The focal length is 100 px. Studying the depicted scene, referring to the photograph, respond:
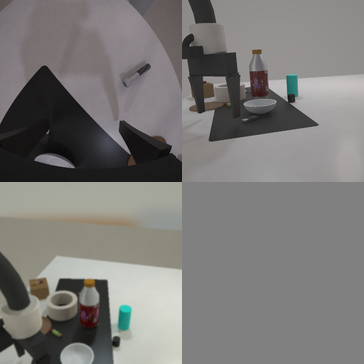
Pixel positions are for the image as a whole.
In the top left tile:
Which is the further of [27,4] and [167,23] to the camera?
[167,23]

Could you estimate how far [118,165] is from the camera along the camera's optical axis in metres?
0.150

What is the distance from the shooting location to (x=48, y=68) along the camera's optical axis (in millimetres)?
142

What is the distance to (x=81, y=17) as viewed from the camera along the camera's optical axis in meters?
0.139

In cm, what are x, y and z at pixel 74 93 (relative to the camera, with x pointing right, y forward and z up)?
(-2.5, 14.4, -0.4)

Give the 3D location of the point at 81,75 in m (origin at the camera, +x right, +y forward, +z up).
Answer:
(-0.015, 0.143, 0.023)

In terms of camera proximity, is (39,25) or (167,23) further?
(167,23)

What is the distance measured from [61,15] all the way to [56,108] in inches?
6.67

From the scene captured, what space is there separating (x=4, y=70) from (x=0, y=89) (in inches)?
1.61

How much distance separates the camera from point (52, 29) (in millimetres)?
140

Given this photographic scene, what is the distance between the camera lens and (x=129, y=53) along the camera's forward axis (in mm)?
142

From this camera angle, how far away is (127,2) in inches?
5.41

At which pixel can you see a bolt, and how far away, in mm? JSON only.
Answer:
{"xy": [135, 76], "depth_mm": 131}

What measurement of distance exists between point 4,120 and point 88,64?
21.5cm

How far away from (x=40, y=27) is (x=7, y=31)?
10.5 centimetres

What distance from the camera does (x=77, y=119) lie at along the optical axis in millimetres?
145

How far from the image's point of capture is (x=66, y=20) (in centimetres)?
13.9
